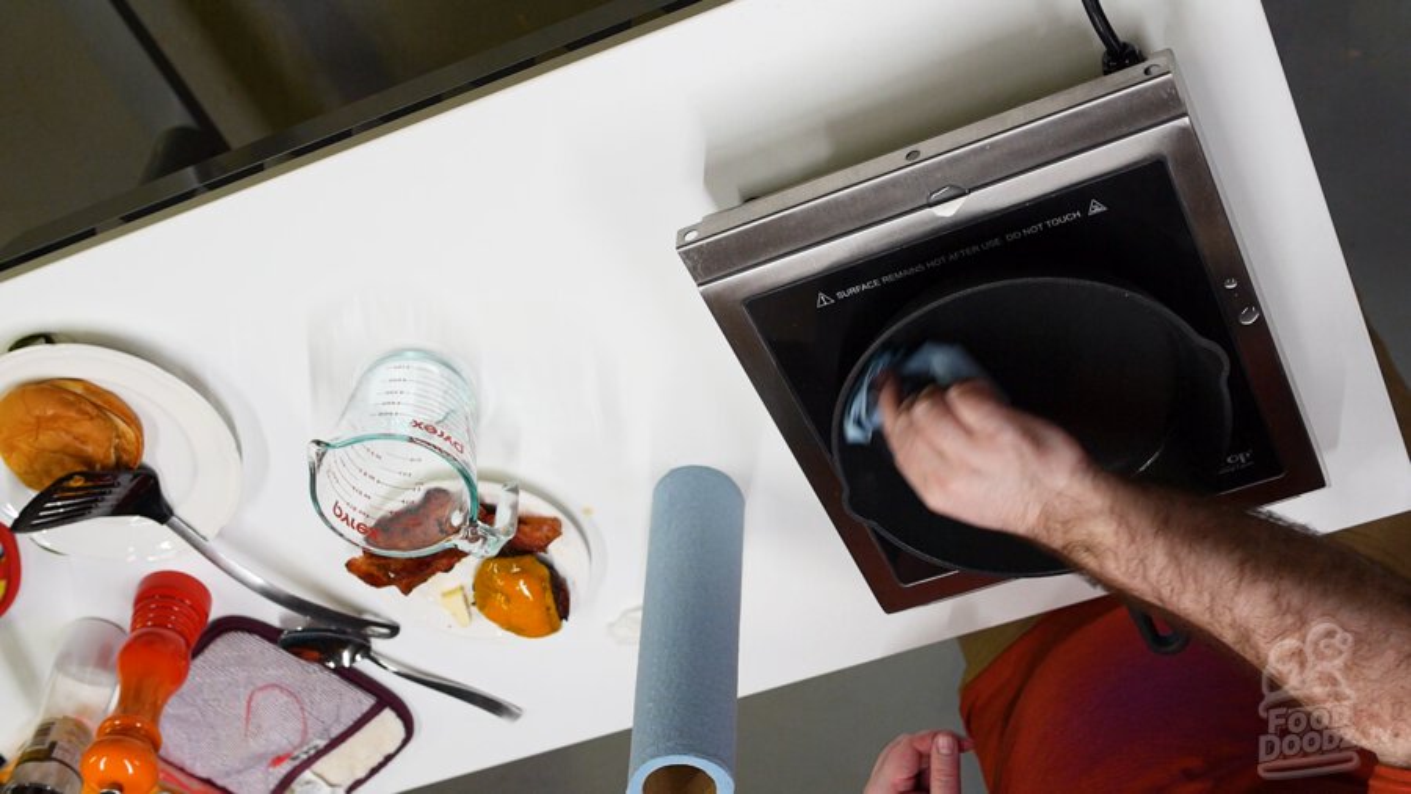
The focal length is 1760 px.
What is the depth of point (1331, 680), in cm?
99.3
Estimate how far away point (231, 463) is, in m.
1.258
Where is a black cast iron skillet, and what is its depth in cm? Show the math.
Location: (1059, 382)
Edge pixels: (839, 476), (1218, 347)
Size in pixels = √((1218 − 839)² + (476 − 347)²) = 400 px
True size ≈ 25.2 cm
Depth = focal length × true size / size in pixels = 1760 × 25.2 / 400 = 110.9 cm
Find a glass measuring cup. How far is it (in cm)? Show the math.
Location: (408, 463)
Edge pixels: (380, 358), (431, 553)
Size in pixels = √((431 − 380)² + (553 − 358)²) = 202 px
True size ≈ 13.6 cm
Depth = focal length × true size / size in pixels = 1760 × 13.6 / 202 = 118.5 cm
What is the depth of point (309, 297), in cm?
118.5
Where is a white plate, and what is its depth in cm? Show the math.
Location: (558, 554)
Edge pixels: (398, 620), (593, 529)
Size in pixels = √((593 − 398)² + (620 − 529)²) = 215 px
True size ≈ 16.1 cm
Depth = focal length × true size / size in pixels = 1760 × 16.1 / 215 = 131.8 cm
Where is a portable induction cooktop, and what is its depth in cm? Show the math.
Location: (983, 231)
Edge pixels: (706, 302), (1242, 259)
Size in pixels = √((1242 − 706)² + (302 − 259)²) = 538 px
True size ≈ 32.5 cm
Depth = focal length × true size / size in pixels = 1760 × 32.5 / 538 = 106.3 cm
